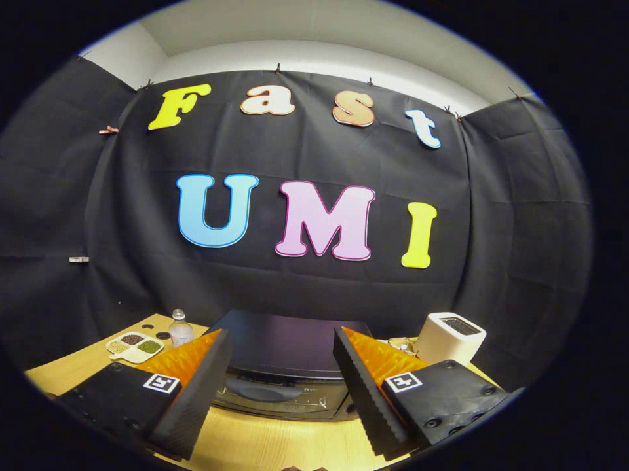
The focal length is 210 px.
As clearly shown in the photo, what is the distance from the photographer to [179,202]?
702mm

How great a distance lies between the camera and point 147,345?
394 mm

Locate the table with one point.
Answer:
(73,377)

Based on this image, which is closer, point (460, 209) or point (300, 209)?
point (300, 209)

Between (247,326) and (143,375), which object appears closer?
(143,375)

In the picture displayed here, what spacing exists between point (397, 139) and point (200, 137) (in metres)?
0.871

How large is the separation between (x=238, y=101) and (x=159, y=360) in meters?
1.064

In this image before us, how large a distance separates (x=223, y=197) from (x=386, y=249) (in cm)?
67.1

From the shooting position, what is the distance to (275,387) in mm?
217

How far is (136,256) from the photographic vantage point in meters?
0.642

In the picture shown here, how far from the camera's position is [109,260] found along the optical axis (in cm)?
60.5

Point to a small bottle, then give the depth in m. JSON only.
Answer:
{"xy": [179, 329], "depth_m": 0.364}

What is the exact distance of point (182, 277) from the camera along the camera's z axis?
690mm

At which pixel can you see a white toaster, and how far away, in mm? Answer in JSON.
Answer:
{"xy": [451, 337], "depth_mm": 414}

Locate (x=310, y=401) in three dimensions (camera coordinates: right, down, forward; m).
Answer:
(0.008, 0.286, 0.229)

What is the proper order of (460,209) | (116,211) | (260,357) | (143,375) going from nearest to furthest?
(143,375), (260,357), (116,211), (460,209)

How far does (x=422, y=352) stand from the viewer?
1.704 ft

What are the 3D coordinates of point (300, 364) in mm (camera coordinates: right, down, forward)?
(-13, 217, 264)

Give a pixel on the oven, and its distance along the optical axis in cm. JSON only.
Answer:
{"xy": [282, 366], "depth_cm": 25.4}

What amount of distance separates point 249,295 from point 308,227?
1.182 ft

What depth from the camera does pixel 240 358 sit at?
25.5cm
